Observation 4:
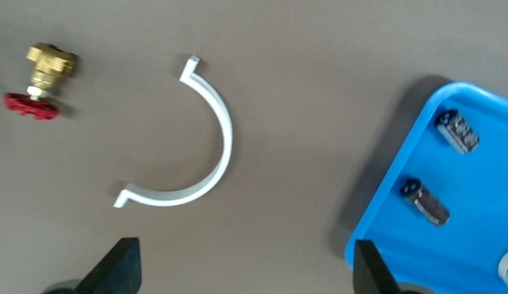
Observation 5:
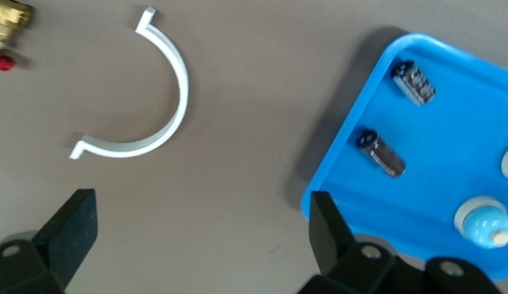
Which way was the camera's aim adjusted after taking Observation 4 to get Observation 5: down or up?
down

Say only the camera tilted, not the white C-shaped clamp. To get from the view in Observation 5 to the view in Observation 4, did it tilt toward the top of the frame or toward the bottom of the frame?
toward the top of the frame

